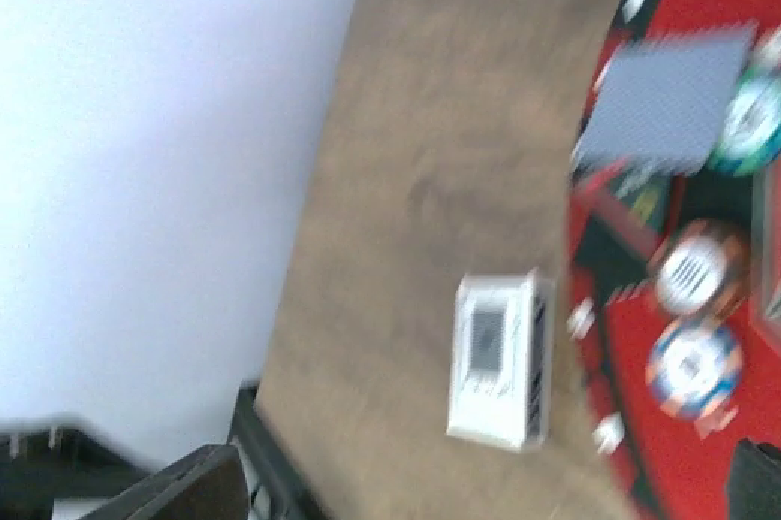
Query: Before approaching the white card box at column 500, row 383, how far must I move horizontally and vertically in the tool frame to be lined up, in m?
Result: Move 0.010 meters right and 0.125 meters down.
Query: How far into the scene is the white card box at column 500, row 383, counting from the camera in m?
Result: Depth: 0.326 meters.
